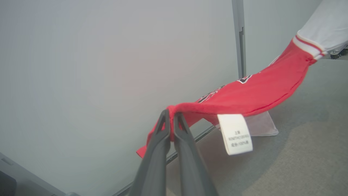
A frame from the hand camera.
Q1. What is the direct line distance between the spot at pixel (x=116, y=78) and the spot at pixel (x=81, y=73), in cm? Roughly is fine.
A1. around 9 cm

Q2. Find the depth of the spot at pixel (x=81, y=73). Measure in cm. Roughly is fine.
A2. around 37 cm

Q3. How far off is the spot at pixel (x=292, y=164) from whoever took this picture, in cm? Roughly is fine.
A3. around 24 cm

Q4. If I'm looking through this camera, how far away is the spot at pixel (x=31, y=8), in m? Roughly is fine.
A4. around 0.28 m

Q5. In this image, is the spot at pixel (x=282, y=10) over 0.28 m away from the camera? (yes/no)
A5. yes

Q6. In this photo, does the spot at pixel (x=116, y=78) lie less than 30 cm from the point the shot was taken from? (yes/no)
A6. no

